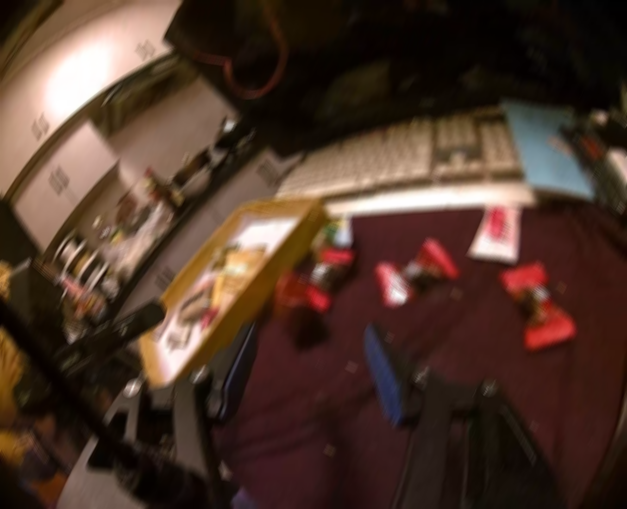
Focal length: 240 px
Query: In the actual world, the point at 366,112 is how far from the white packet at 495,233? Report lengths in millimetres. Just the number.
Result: 290
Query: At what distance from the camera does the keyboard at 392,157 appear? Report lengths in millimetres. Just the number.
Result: 290
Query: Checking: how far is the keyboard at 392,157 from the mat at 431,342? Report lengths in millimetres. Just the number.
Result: 248
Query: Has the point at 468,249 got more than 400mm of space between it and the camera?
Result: Nope.
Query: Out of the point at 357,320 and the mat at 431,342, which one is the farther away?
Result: point at 357,320
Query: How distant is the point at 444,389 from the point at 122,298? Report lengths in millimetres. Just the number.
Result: 1134
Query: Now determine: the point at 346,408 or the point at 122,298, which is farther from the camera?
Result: point at 122,298
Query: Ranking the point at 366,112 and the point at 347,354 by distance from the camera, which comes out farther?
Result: point at 366,112
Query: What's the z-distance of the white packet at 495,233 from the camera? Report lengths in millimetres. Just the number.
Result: 156
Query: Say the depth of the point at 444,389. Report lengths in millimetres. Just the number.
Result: 64
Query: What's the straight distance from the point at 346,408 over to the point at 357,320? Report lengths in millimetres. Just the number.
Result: 74
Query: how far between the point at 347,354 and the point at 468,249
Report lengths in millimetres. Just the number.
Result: 133
